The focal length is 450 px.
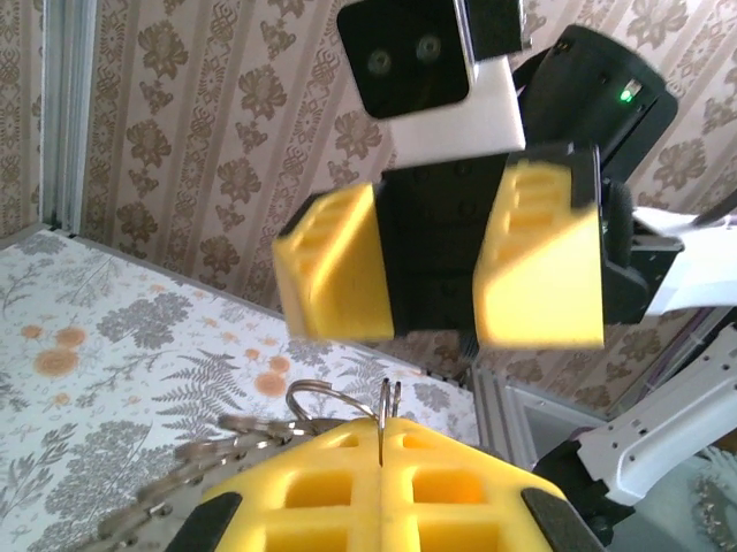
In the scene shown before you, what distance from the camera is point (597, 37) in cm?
19.8

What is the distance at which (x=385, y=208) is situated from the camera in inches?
6.59

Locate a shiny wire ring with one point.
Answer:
[386,405]

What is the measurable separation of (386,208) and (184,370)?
465mm

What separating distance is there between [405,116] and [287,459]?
0.440 feet

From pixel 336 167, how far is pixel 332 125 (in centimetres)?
5.8

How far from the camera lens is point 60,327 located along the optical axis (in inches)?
20.76

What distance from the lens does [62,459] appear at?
1.343ft

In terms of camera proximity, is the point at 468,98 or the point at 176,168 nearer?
the point at 468,98

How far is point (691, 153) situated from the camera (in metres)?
0.60

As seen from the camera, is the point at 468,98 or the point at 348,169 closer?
the point at 468,98

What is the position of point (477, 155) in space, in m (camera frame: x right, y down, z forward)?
(0.038, -0.043, 0.161)

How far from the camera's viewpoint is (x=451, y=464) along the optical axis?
7.2 cm

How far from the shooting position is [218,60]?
1.956 feet

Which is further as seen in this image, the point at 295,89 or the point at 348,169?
the point at 348,169

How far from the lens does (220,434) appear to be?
49.5cm

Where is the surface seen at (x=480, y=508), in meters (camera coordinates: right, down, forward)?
(0.015, 0.031, 0.060)

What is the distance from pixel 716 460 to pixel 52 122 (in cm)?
124.5
